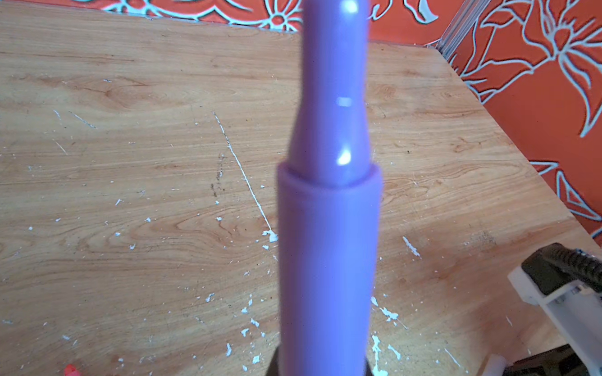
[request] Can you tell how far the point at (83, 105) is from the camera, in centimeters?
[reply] Depth: 34.2 centimeters.
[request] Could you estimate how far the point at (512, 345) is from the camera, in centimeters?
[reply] About 33.6 centimeters from the camera.
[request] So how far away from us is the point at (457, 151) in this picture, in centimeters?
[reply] I'd estimate 51.5 centimeters.
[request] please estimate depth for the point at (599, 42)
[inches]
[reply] Maybe 20.4 inches.
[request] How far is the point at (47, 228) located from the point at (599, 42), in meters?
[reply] 0.834 meters or so.
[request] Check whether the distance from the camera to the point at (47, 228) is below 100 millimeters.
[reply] No.
